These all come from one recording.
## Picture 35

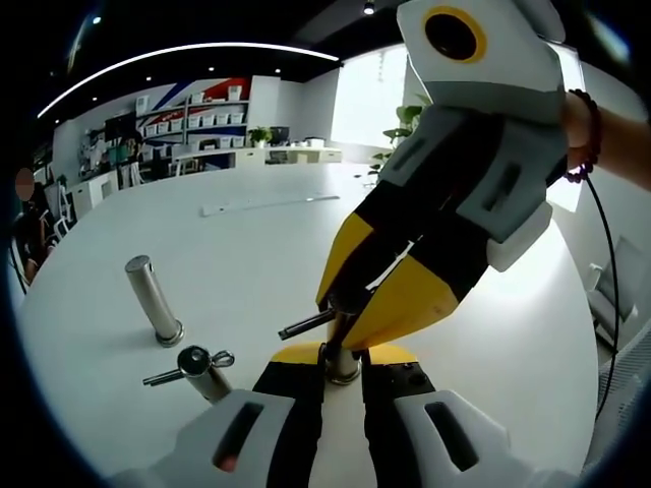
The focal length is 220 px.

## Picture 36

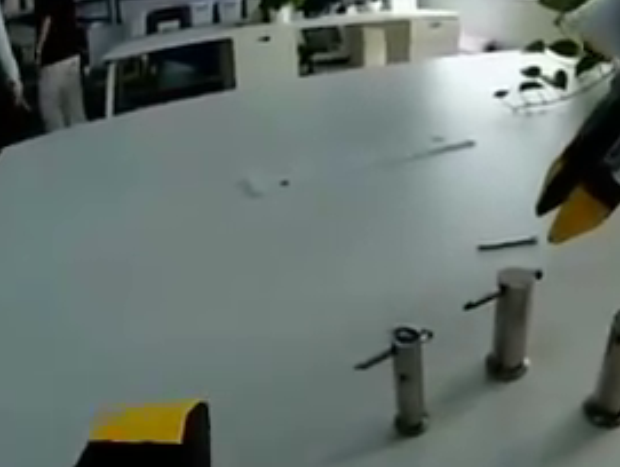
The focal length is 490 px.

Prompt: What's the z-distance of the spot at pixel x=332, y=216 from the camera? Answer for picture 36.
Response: Close to 0.45 m.

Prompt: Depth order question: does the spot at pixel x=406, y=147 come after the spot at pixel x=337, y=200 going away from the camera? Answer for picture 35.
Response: No.

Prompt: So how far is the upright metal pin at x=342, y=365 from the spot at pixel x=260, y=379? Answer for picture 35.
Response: Somewhere around 0.05 m.

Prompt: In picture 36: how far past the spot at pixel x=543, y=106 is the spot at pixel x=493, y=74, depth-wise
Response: Just about 0.27 m.

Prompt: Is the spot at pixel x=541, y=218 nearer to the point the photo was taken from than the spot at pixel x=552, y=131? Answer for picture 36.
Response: Yes.

